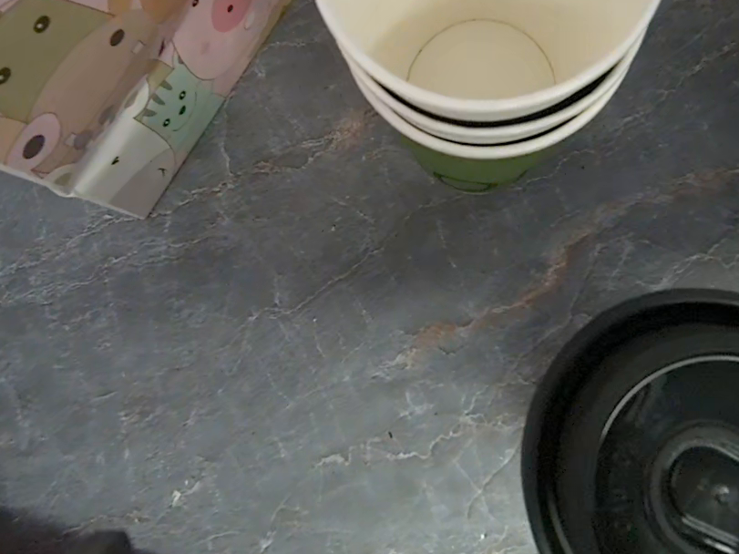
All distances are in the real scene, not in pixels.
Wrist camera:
how far apart the point at (734, 163) and the point at (645, 141)
Round it.
About 4 cm

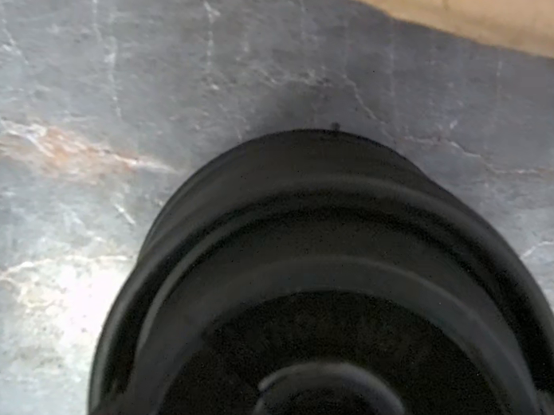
how far apart the point at (537, 66) and the point at (444, 107)
Round it.
About 3 cm

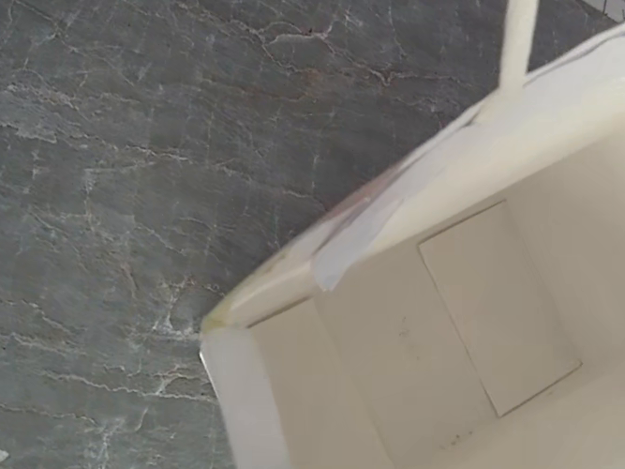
how far apart the point at (334, 56) and the point at (183, 292)
Round it.
About 17 cm

